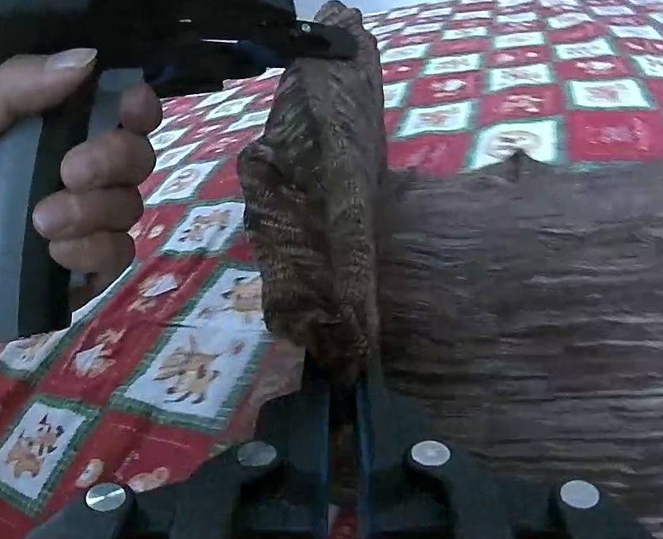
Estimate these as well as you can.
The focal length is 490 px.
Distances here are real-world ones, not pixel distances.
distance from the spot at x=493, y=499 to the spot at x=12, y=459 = 34.0 cm
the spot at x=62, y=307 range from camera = 14.5 cm
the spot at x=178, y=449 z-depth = 25.4 cm
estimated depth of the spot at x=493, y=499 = 6.7 cm
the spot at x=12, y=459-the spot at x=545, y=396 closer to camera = The spot at x=545, y=396
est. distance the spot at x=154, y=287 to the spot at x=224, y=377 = 14.3 cm
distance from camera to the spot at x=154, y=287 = 39.7 cm
